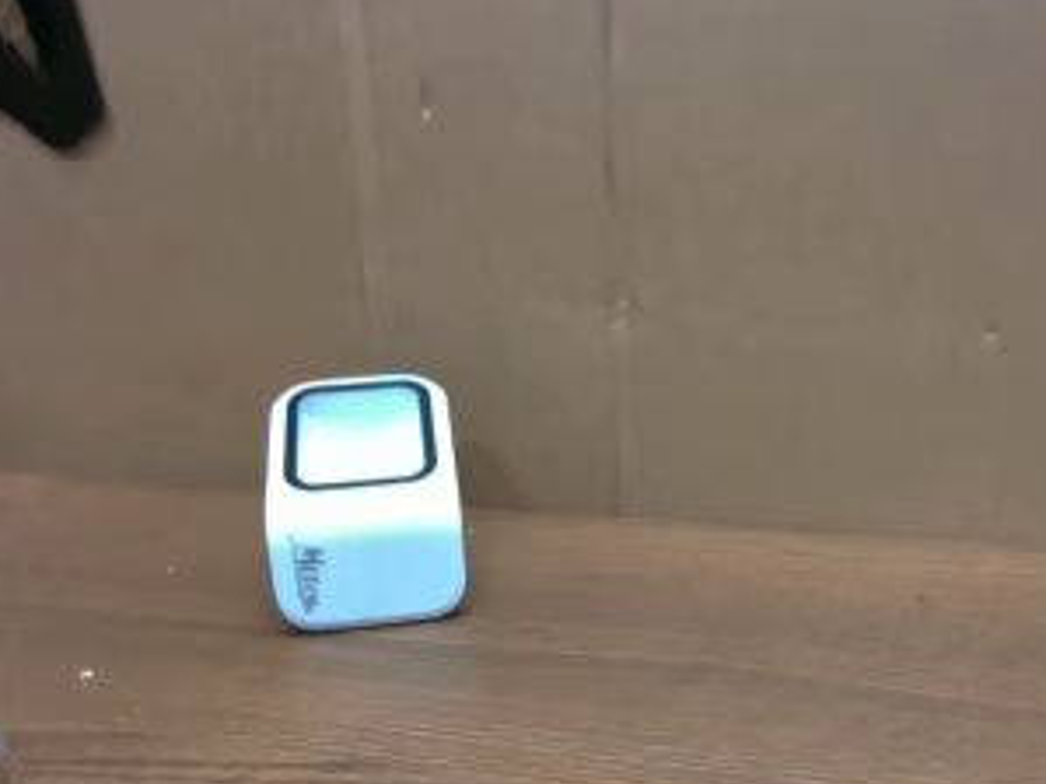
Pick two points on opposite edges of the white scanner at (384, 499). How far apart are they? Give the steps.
Physical size ≈ 8.6 cm
Edges: (267, 509), (456, 494)
Size in the image = √((456 − 267)² + (509 − 494)²) = 190 px
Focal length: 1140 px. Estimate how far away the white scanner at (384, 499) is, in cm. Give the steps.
Distance from the camera = focal length × physical size ÷ size in the image = 1140 × 8.6 ÷ 190 = 51.6 cm
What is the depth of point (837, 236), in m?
0.566
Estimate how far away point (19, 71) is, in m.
0.203
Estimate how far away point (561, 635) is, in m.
0.532
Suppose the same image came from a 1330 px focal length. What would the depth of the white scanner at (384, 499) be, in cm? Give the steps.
Distance from the camera = focal length × physical size ÷ size in the image = 1330 × 8.6 ÷ 190 = 60.2 cm
